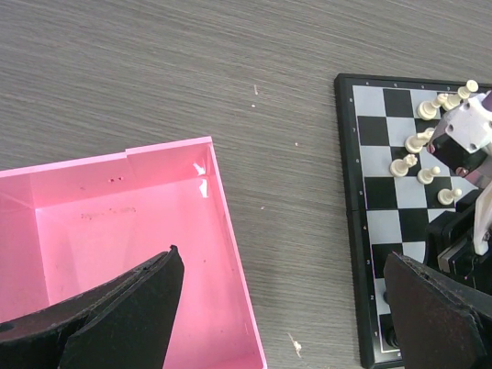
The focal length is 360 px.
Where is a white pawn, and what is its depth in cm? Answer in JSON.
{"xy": [399, 166], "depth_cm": 34.3}
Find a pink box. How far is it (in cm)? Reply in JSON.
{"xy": [83, 220], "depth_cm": 29.5}
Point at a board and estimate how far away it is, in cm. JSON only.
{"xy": [391, 209], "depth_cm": 34.1}
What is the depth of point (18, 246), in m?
0.25
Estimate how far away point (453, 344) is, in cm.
9.0
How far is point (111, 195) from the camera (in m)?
0.30
